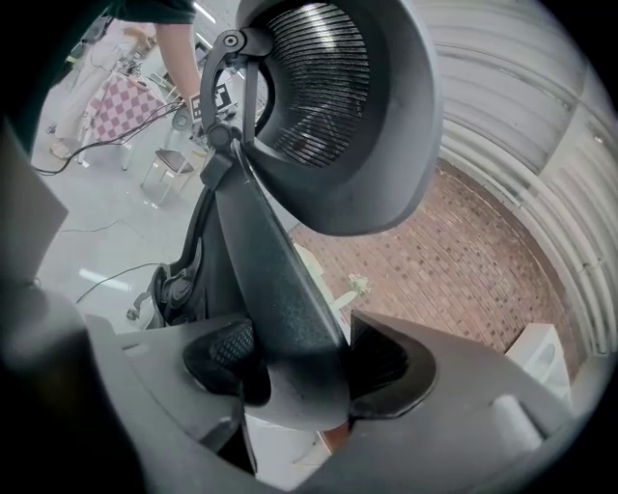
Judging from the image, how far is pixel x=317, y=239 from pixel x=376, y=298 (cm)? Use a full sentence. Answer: distance from pixel x=317, y=239 to pixel x=376, y=298 is roughly 79.8 cm
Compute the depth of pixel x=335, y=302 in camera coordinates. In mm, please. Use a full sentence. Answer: Measured from the camera, pixel x=335, y=302 is 1111 mm away.
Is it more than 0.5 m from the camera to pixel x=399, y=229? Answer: yes
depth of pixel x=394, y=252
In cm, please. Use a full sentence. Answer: The distance from the camera to pixel x=394, y=252 is 111.8 cm.
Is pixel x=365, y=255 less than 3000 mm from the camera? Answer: yes
